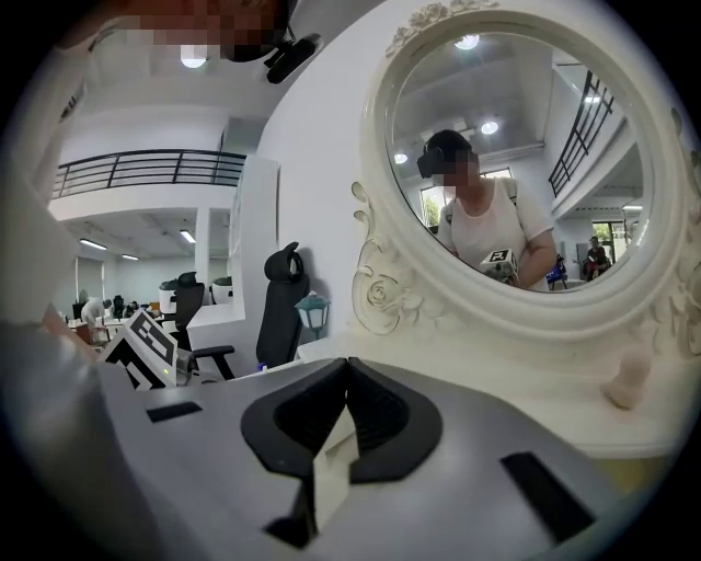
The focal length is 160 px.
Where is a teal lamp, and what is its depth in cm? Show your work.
Location: (312, 308)
Edges: (303, 299), (325, 323)
Apparent span = √((325 − 303)² + (323 − 299)²) = 33 px
Physical span ≈ 7.3 cm
Distance = focal length × physical span / apparent span = 160 × 7.3 / 33 = 35.4 cm
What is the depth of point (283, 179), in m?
1.023
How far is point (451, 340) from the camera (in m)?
0.205
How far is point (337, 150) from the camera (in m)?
0.492
